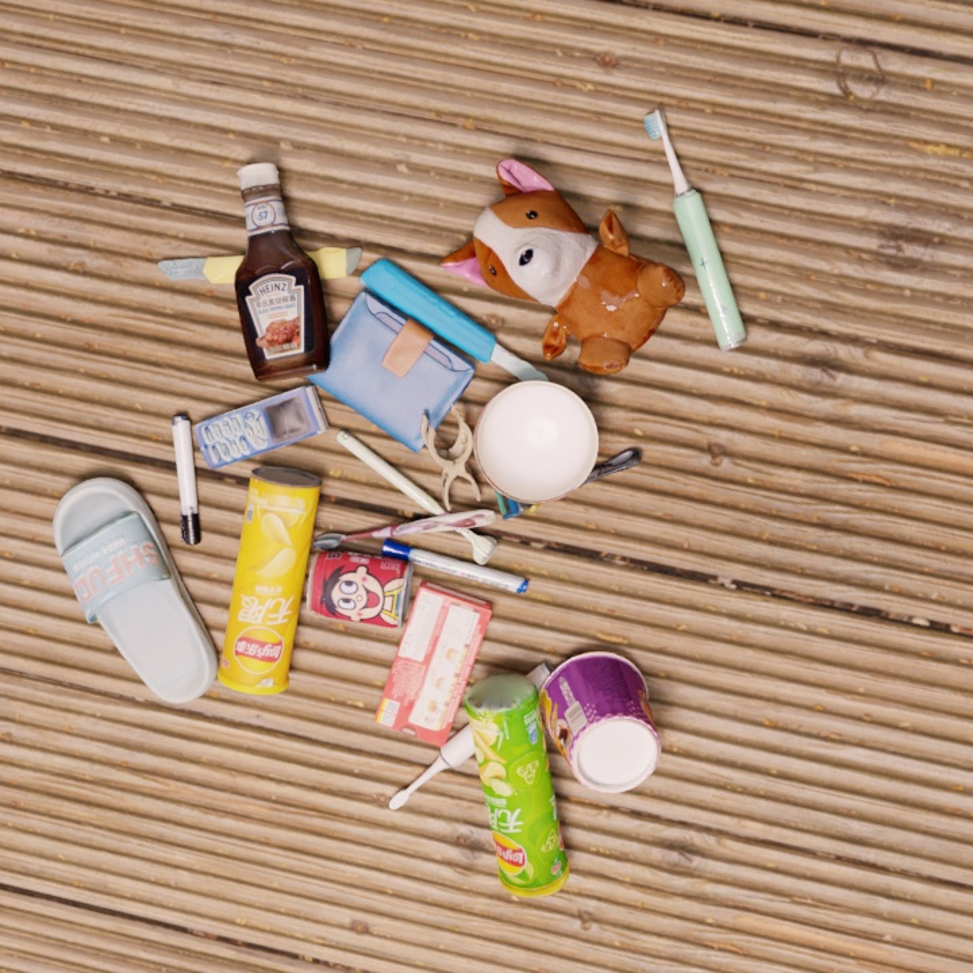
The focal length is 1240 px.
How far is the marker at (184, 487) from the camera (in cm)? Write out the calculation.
Opposite edges: (181, 413), (192, 545)
Real size parallel to the image plane ≈ 13.0 cm
Size in the image = √((192 - 181)² + (545 - 413)²) = 132 px
Depth = focal length · real size / size in the image = 1240 · 13.0 / 132 = 122.1 cm
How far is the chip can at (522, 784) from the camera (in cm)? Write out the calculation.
Opposite edges: (497, 674), (535, 897)
Real size parallel to the image plane ≈ 21.8 cm
Size in the image = √((535 - 497)² + (897 - 674)²) = 226 px
Depth = focal length · real size / size in the image = 1240 · 21.8 / 226 = 119.6 cm
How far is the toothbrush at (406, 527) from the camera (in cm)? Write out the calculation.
Opposite edges: (313, 542), (498, 515)
Real size parallel to the image plane ≈ 18.0 cm
Size in the image = √((498 - 313)² + (542 - 515)²) = 187 px
Depth = focal length · real size / size in the image = 1240 · 18.0 / 187 = 119.4 cm
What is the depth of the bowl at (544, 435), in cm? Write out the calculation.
Opposite edges: (474, 439), (599, 439)
Real size parallel to the image plane ≈ 11.6 cm
Size in the image = 599 - 474 = 125 px
Depth = focal length · real size / size in the image = 1240 · 11.6 / 125 = 115.1 cm
